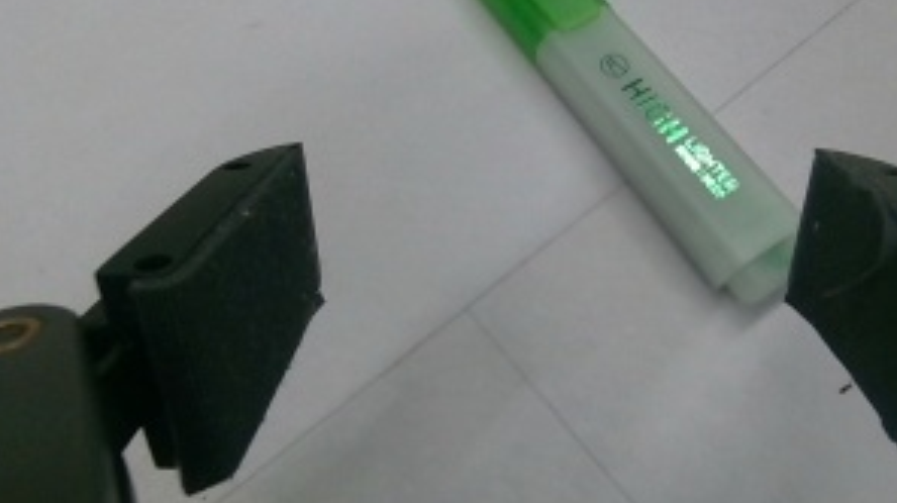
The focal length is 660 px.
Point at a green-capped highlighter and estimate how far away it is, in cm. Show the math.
Position in the image: (722, 210)
Endpoints: (594, 140), (670, 74)
Size in pixels = √((670 − 594)² + (140 − 74)²) = 101 px
Physical size ≈ 2.4 cm
Distance from the camera = focal length × physical size / size in pixels = 660 × 2.4 / 101 = 15.7 cm
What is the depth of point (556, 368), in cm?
14.5
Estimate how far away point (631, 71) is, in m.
0.159
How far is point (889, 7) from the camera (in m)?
0.186
